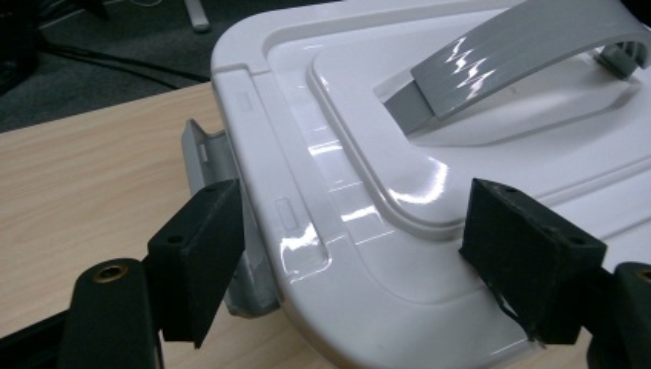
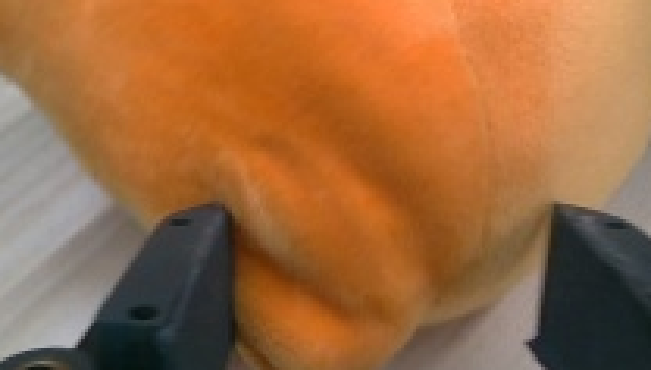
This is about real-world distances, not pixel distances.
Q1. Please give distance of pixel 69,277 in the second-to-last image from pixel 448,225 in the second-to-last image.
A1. Around 9.3in.

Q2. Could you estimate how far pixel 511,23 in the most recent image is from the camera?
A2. Maybe 4.1in.

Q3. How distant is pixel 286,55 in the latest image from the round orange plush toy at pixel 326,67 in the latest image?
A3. Just about 0.3in.

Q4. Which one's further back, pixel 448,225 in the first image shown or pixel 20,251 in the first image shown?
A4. Farther: pixel 20,251 in the first image shown

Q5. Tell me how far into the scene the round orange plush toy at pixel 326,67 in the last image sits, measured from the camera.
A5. About 4.0in.

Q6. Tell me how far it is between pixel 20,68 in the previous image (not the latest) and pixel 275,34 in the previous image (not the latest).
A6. I get 61.6in.

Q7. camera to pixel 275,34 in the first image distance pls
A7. The camera is 6.5in from pixel 275,34 in the first image.

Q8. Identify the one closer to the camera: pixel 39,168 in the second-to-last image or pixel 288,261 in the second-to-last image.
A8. Pixel 288,261 in the second-to-last image is nearer the lens.

